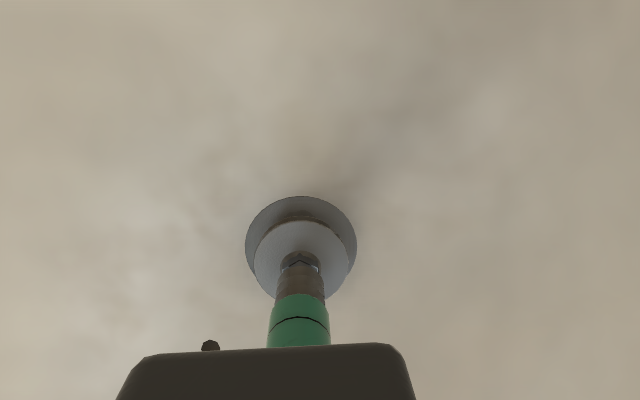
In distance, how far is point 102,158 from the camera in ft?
0.532

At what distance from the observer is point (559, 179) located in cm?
17.0

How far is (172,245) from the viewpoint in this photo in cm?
17.5

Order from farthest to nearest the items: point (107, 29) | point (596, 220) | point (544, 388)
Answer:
1. point (544, 388)
2. point (596, 220)
3. point (107, 29)

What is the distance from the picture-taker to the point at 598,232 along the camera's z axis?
17.9cm

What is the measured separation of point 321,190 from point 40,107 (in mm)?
104

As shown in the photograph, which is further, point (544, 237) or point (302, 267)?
point (544, 237)

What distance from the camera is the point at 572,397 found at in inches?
8.20

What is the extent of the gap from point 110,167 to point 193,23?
61 mm

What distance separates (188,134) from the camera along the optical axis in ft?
0.525

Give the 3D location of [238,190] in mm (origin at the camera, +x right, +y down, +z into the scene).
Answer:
(-31, -4, 168)

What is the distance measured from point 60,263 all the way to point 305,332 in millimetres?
118

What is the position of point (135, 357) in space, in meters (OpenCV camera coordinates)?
(-0.080, 0.069, 0.193)

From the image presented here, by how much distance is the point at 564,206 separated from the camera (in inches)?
6.87

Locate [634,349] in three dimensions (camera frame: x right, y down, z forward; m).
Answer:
(0.142, 0.068, 0.200)

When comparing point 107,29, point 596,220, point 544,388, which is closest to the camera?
point 107,29

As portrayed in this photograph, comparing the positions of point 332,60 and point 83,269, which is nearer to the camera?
point 332,60

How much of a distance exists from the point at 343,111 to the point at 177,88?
0.193 feet

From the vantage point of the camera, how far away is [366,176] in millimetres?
168

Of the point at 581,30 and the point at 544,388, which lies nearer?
the point at 581,30

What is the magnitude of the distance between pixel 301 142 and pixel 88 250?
9.5 cm

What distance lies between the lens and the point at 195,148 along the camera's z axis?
0.531 feet

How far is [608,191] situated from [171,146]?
16.8 cm
